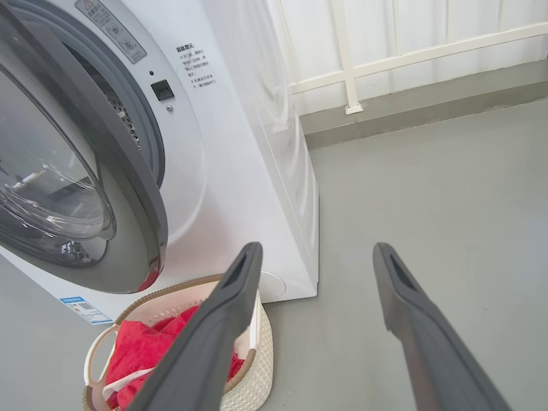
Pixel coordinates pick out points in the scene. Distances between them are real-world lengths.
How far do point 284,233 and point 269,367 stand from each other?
9.00 inches

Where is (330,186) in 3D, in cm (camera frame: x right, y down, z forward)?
(19.1, -6.3, 96.2)

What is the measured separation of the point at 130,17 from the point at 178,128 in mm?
130

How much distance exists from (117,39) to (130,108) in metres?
0.080

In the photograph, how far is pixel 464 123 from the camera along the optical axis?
1.025 metres

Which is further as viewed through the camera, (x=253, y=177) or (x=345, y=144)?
(x=345, y=144)

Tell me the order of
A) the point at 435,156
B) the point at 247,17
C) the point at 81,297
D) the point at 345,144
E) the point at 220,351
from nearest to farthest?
the point at 220,351, the point at 247,17, the point at 81,297, the point at 435,156, the point at 345,144

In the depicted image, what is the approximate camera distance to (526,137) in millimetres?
813

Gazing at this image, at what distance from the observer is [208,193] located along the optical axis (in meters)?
0.453

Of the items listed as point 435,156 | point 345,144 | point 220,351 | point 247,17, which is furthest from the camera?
point 345,144

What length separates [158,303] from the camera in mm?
584

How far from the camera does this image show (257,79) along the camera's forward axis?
42.6 centimetres

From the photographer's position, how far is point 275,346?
54.4 centimetres

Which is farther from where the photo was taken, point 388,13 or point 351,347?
point 388,13

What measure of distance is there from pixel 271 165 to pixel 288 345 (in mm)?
353

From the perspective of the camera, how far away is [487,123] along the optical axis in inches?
38.04

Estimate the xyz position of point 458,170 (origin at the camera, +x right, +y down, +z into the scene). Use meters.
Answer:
(0.550, -0.108, 0.794)

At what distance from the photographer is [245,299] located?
8.6 centimetres

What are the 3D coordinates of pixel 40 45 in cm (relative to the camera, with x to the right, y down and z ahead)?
(-17.7, -12.1, 23.6)

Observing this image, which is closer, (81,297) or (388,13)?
(81,297)

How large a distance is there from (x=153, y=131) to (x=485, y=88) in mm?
1231

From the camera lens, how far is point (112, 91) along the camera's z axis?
1.312 ft

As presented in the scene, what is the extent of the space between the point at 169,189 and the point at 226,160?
127 millimetres
